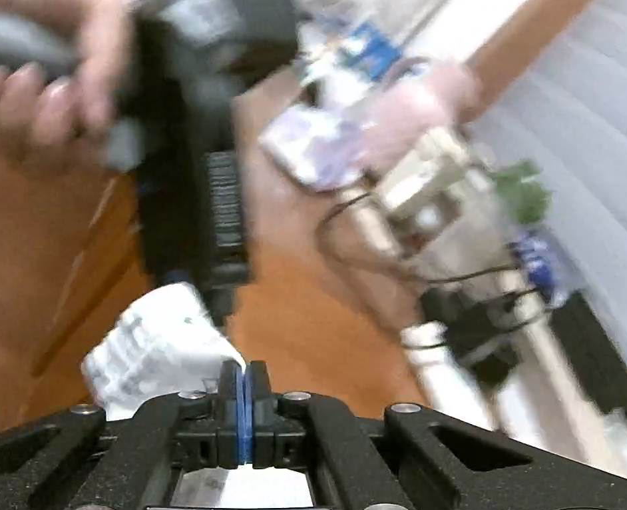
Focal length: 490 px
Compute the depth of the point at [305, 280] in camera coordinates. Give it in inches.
17.1 inches
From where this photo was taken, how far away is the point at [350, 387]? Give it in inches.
14.6 inches
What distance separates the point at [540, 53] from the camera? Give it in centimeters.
99.2 centimeters
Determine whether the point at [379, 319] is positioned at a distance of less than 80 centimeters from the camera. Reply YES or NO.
YES
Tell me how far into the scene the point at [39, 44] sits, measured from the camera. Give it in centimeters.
17.5 centimeters
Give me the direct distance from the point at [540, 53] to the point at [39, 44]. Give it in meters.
1.101 meters
